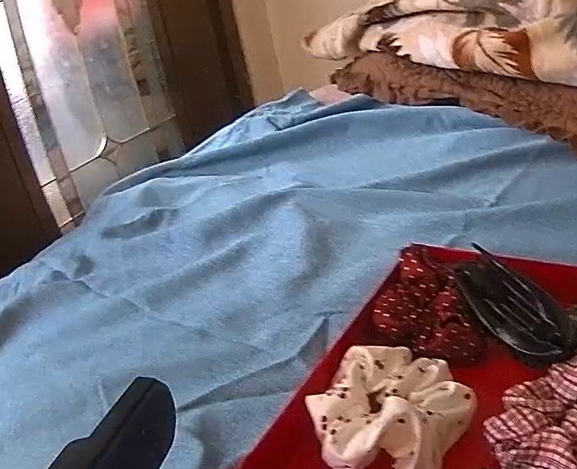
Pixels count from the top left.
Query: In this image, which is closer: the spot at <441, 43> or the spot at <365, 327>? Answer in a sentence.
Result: The spot at <365, 327> is in front.
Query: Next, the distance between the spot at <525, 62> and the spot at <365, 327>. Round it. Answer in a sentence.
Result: The distance is about 40 centimeters.
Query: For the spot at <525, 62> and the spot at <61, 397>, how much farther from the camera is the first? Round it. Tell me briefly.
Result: About 17 centimeters further away.
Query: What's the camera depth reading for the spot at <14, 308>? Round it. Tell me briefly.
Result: Somewhere near 49 centimeters.
